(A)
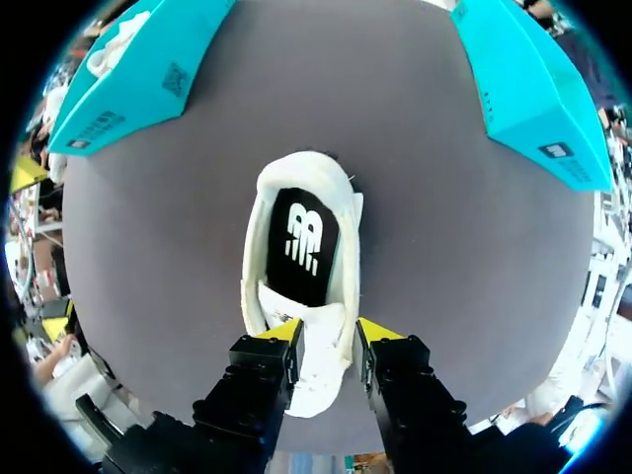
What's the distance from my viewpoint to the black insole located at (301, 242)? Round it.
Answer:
About 17 cm.
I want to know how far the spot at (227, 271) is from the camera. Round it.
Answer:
About 22 cm.
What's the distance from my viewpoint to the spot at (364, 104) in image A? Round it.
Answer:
About 19 cm.
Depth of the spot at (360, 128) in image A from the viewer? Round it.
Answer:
About 20 cm.
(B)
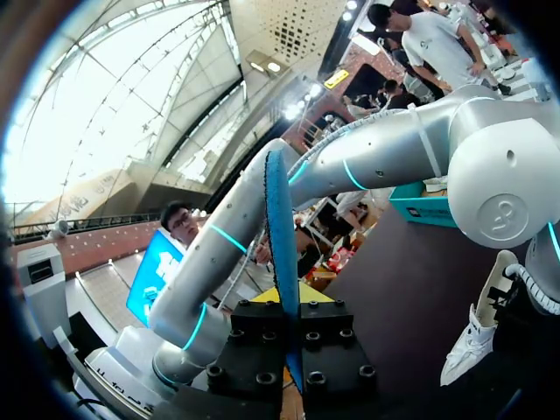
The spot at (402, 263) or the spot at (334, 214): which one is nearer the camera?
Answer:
The spot at (402, 263).
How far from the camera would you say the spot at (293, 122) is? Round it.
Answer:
About 621 cm.
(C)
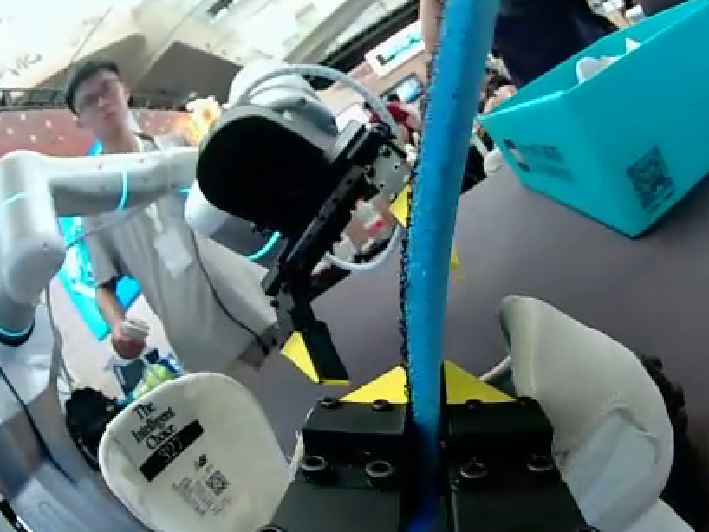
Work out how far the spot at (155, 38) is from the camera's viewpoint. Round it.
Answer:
About 421 cm.
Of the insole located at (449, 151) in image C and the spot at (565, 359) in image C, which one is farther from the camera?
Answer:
The spot at (565, 359) in image C.
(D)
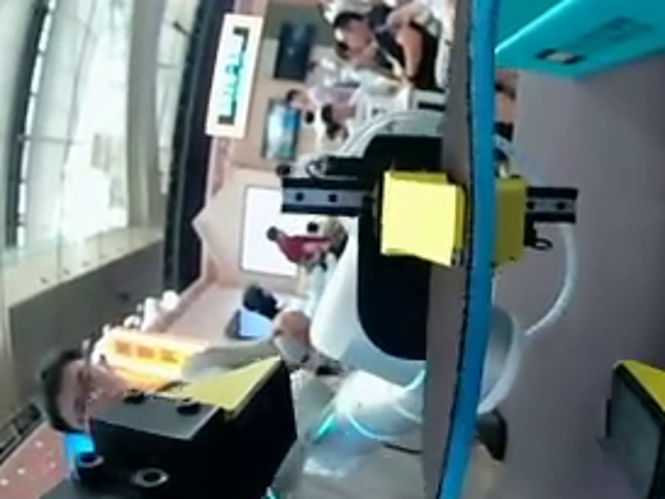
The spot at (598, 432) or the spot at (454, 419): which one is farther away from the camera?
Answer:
The spot at (598, 432).
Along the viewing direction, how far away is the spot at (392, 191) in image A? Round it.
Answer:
About 21 cm.
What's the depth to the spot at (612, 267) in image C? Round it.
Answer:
About 24 cm.
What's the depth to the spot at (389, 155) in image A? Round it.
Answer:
About 20 cm.
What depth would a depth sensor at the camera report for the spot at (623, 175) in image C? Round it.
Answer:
About 22 cm.
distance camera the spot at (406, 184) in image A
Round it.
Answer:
About 21 cm.
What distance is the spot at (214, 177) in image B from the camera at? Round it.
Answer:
About 655 cm.
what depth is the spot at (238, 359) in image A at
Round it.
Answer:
About 7 cm.
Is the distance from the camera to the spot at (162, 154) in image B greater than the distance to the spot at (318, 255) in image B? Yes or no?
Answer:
Yes.
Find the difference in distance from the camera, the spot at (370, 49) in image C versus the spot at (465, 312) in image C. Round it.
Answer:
About 579 cm.
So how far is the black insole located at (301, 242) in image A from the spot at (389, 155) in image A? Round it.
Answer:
About 13 cm.
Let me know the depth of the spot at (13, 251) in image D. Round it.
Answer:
About 528 cm.
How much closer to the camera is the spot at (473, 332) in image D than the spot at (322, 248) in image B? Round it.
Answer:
258 cm.
